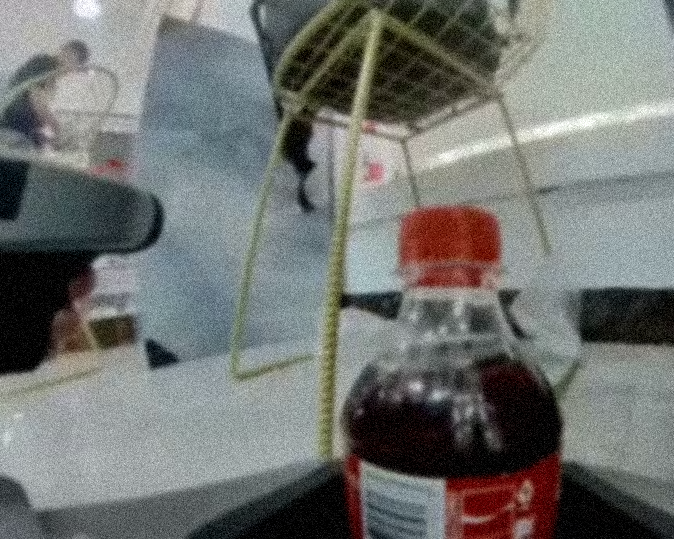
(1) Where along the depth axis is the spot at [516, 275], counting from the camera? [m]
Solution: roughly 0.569 m
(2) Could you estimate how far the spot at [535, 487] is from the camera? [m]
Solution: roughly 0.061 m
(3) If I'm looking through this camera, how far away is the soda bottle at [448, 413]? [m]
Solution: roughly 0.071 m
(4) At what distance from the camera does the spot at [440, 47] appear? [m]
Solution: roughly 0.365 m
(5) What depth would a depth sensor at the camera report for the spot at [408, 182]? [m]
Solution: roughly 0.799 m
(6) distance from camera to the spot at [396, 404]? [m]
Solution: roughly 0.079 m
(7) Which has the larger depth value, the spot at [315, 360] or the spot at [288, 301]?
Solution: the spot at [288, 301]
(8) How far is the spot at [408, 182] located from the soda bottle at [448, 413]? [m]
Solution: roughly 0.787 m
